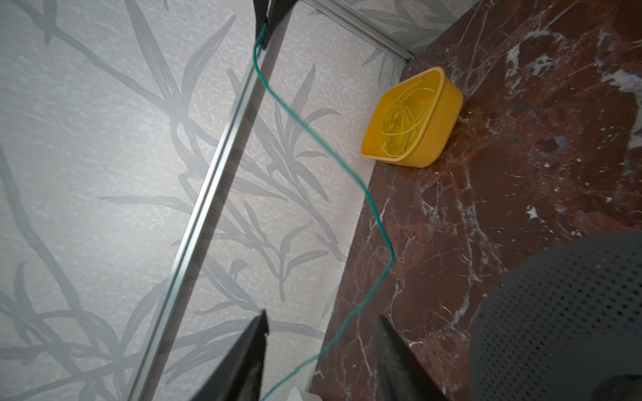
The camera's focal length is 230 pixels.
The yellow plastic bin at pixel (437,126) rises 0.06 meters from the table.
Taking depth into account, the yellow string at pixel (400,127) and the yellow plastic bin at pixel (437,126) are 0.18 meters apart.
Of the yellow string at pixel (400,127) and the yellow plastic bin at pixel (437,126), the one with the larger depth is the yellow string.
